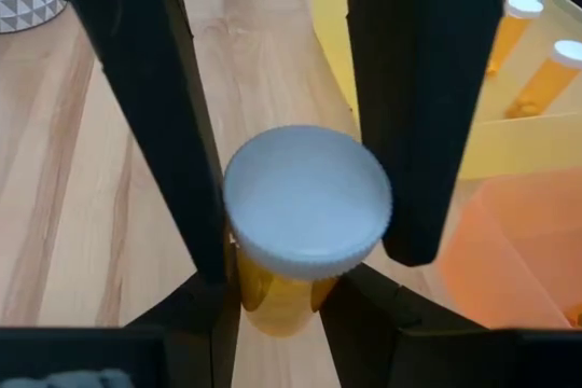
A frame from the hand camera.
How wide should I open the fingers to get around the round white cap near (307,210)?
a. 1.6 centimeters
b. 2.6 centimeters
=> b
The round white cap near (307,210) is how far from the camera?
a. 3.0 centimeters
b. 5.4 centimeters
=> b
